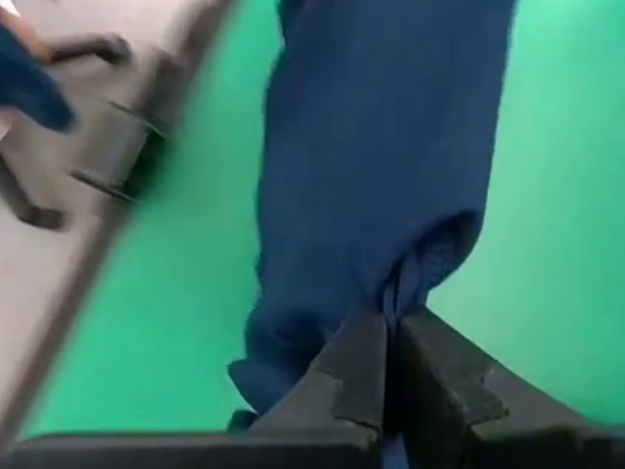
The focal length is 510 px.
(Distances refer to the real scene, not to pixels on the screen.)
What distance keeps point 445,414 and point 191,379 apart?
27.6cm

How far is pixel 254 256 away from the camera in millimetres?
324

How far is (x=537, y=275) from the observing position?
0.323 metres

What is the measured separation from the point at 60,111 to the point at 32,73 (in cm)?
12.9

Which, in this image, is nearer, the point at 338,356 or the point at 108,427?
the point at 338,356

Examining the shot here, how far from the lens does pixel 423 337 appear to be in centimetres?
8.2

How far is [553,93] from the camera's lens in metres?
0.333

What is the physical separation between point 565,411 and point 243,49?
1.042ft

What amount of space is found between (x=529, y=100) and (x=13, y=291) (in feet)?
3.797

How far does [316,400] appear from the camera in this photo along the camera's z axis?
0.208ft

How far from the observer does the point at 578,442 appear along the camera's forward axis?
0.121ft

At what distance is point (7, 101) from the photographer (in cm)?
70.9

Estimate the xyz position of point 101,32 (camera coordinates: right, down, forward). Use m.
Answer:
(-0.476, -0.456, 1.176)

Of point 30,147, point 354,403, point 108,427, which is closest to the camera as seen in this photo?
point 354,403

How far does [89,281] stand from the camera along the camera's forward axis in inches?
12.70

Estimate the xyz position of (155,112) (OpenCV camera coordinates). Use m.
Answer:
(-0.095, -0.074, 0.314)

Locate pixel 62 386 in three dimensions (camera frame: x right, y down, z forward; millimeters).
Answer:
(-155, 94, 318)

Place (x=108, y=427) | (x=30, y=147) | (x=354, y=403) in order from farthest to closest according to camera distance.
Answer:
(x=30, y=147), (x=108, y=427), (x=354, y=403)

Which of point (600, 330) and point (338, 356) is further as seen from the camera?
point (600, 330)

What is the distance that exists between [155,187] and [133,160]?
48mm

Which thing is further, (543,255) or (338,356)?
(543,255)

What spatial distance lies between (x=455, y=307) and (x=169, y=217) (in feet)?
0.624

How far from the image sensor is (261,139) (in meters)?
0.330
